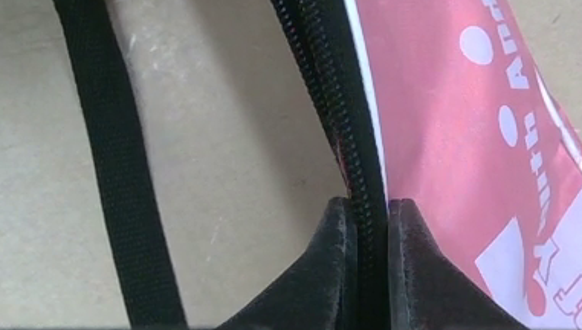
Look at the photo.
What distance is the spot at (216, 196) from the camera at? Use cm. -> around 25.0 cm
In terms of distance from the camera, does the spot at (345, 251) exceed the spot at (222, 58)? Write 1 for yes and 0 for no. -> 0
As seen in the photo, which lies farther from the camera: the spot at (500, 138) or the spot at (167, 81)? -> the spot at (167, 81)
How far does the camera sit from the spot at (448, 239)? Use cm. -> around 16.3 cm
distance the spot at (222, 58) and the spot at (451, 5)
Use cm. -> around 10.6 cm
